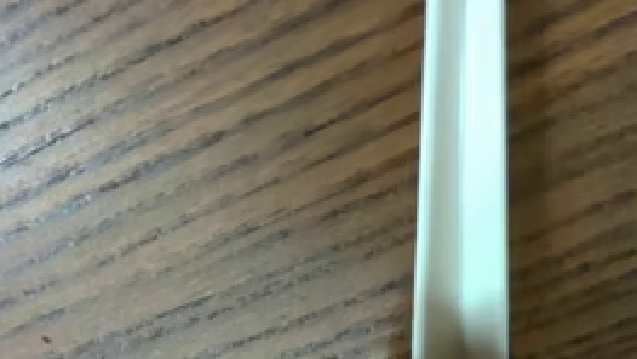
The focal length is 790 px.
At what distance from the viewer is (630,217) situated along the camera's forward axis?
0.085 meters

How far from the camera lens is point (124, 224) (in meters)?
0.099

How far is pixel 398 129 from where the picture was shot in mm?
87

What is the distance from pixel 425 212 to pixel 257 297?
0.024 m

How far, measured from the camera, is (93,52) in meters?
0.092

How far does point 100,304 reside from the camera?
0.342 feet

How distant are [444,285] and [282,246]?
2.0cm

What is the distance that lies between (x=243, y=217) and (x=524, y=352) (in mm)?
37

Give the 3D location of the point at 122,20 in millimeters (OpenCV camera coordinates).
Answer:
(-21, -17, 90)

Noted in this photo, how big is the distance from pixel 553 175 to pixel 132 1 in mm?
50

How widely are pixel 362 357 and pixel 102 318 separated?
1.29 inches

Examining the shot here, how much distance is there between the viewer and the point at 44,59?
0.307 ft

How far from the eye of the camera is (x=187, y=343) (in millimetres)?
104

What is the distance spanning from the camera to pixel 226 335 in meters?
0.102

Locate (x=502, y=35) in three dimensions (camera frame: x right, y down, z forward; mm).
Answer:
(19, -15, 79)

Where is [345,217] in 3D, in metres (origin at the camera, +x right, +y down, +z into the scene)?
(0.003, 0.004, 0.092)

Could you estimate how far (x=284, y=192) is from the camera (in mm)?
93

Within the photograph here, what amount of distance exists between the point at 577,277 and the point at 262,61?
0.044 metres
